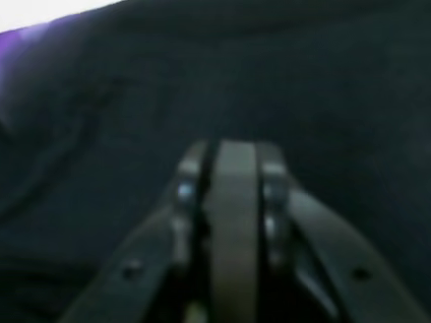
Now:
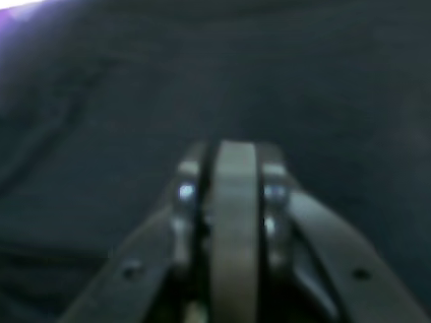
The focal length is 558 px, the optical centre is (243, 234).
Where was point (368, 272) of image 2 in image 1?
on the gripper
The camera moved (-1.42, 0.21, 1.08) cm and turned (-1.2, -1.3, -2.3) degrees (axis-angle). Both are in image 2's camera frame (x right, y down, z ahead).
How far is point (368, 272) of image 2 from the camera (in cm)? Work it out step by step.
Match in image 1: it moves with the camera, so can't triangulate
Depth ≈ 8.5 cm
